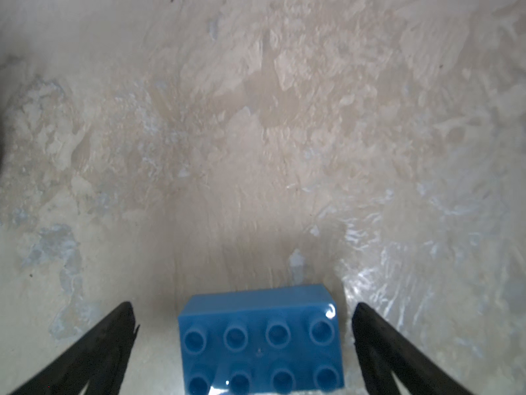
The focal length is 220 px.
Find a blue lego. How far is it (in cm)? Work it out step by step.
Location: (259, 340)
Endpoints: (181, 350), (339, 336)
Size in pixels = sqrt((339 - 181)^2 + (350 - 336)^2) = 159 px
Physical size: about 6.3 cm
Depth = focal length * physical size / size in pixels = 220 * 6.3 / 159 = 8.7 cm
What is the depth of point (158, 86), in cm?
11.6
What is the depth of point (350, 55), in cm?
11.2
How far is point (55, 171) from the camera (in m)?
0.117
